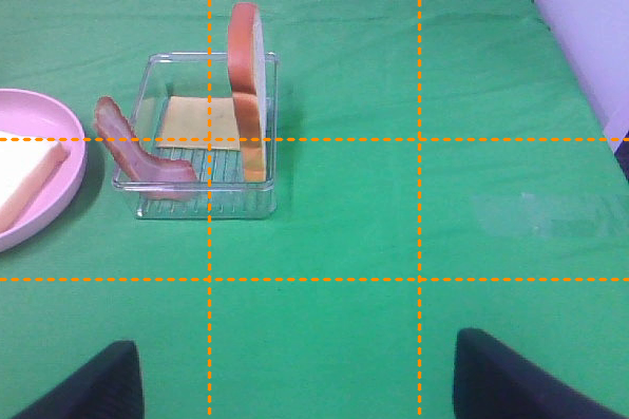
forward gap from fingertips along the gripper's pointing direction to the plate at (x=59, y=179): 37 cm
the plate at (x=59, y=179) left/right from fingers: Left by 16 cm
